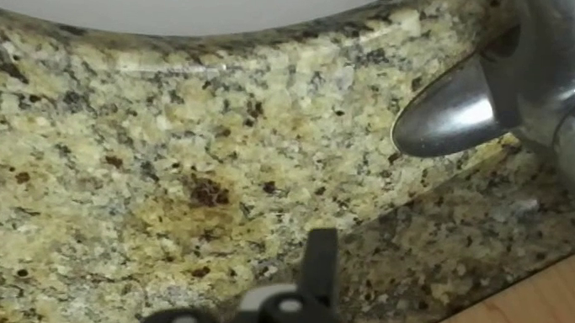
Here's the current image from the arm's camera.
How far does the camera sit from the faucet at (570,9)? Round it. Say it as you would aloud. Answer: Twenty centimetres
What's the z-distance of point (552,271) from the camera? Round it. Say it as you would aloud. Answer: Twenty-nine centimetres
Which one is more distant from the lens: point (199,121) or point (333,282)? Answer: Point (199,121)
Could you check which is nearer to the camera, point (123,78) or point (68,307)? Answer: Point (123,78)
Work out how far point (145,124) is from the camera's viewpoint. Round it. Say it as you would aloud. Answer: Thirty centimetres
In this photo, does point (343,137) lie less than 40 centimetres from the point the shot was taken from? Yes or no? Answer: Yes
